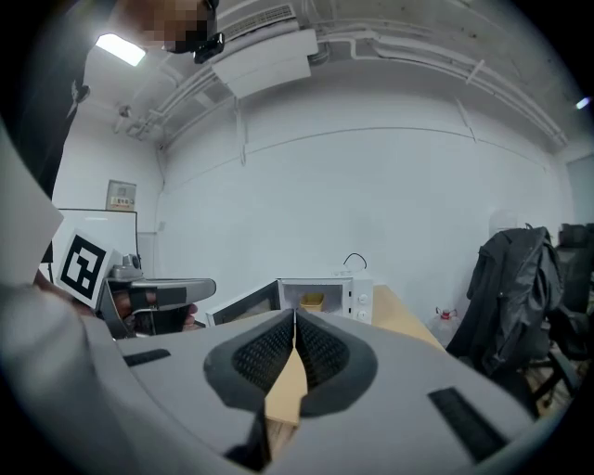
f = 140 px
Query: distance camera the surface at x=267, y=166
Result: ~1.20 m
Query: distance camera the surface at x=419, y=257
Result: ~0.92 m
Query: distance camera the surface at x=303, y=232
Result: ~1.14 m
